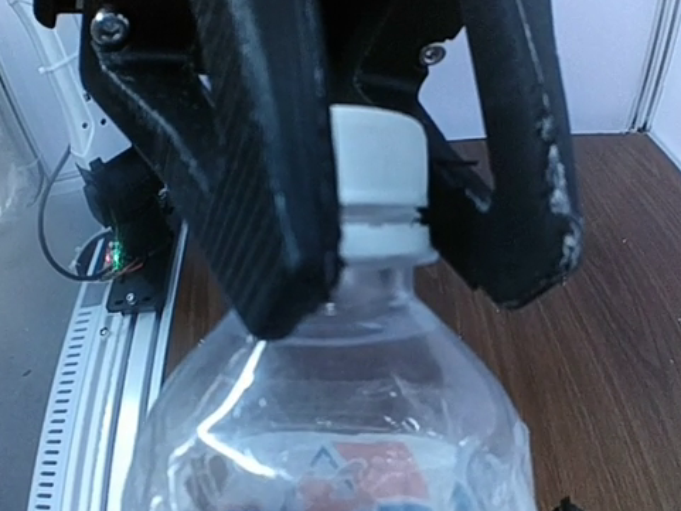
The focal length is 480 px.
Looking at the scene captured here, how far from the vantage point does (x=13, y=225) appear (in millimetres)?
617

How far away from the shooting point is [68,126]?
0.40 m

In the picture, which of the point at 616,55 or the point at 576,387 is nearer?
the point at 576,387

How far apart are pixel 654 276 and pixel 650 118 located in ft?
1.26

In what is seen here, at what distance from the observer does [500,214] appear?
60 mm

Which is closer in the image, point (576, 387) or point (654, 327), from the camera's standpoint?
point (576, 387)

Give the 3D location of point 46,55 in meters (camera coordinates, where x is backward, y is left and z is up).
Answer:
(-0.339, 0.255, 0.175)

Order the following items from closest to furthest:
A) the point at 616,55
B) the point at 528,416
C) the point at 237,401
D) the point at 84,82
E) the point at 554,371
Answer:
the point at 237,401, the point at 84,82, the point at 528,416, the point at 554,371, the point at 616,55

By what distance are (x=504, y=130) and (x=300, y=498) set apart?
0.05m

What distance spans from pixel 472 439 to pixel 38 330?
21.89 inches

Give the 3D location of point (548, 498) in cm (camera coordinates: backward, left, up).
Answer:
(-31.0, -15.8, -18.5)

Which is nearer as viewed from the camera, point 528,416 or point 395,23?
point 395,23

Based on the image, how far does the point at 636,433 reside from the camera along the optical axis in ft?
1.10

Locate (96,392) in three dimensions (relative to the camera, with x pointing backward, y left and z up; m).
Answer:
(-0.411, 0.237, -0.129)

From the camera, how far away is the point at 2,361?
0.44 m

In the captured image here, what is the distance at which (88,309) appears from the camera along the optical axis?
0.49 m

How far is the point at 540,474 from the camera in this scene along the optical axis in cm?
32.6

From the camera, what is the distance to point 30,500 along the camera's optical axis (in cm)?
33.1

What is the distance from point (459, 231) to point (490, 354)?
373mm

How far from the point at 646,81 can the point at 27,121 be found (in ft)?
3.21

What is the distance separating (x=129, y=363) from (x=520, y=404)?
365 millimetres

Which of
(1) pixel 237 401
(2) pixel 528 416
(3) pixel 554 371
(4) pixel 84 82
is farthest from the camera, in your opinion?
(3) pixel 554 371

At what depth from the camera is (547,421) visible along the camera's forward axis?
0.36 meters
